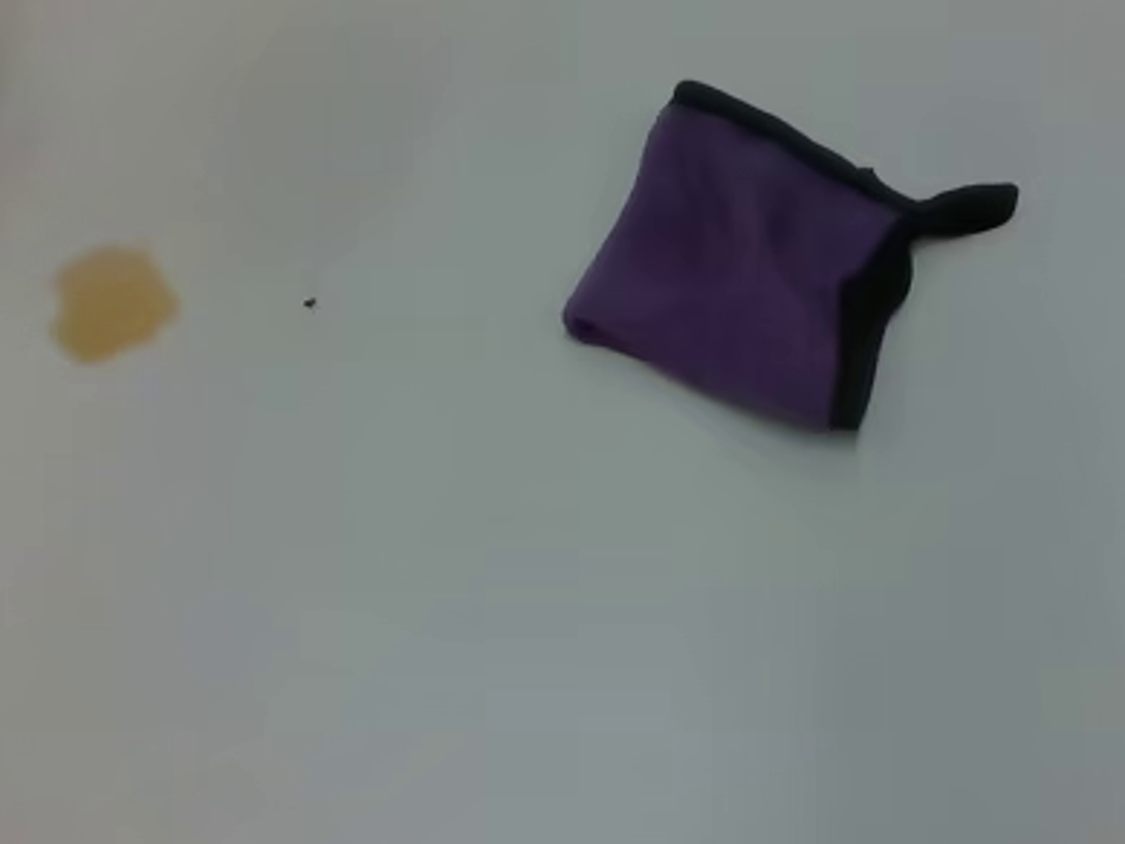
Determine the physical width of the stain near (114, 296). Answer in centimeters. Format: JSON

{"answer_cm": 4.0}

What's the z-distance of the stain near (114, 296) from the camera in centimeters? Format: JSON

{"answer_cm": 59.6}

